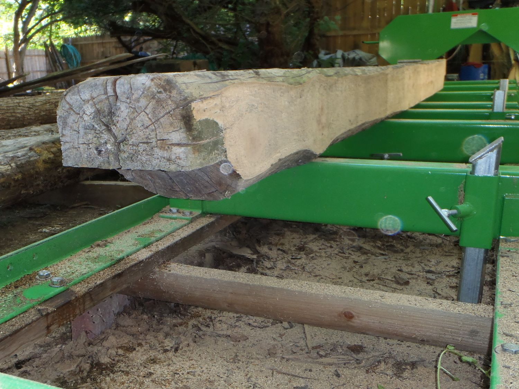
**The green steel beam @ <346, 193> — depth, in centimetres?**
136.8 cm

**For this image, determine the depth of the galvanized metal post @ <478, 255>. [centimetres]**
128.3 cm

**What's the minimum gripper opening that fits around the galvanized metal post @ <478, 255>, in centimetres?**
4.3 cm

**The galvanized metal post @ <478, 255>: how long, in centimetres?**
29.7 cm

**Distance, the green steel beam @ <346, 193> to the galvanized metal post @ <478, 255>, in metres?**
0.271 m

